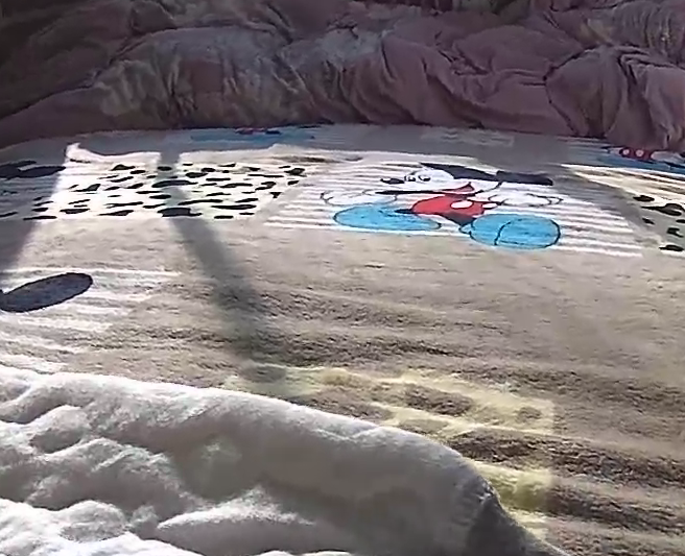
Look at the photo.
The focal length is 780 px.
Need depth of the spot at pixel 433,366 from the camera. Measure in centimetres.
around 34.7 centimetres

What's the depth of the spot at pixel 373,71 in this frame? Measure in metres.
around 1.297 metres

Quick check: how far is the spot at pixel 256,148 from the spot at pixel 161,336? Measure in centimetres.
around 68.1 centimetres

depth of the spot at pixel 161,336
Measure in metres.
around 0.376 metres

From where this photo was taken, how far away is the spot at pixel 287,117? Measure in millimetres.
around 1293 millimetres

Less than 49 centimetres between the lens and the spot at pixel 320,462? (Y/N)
Y

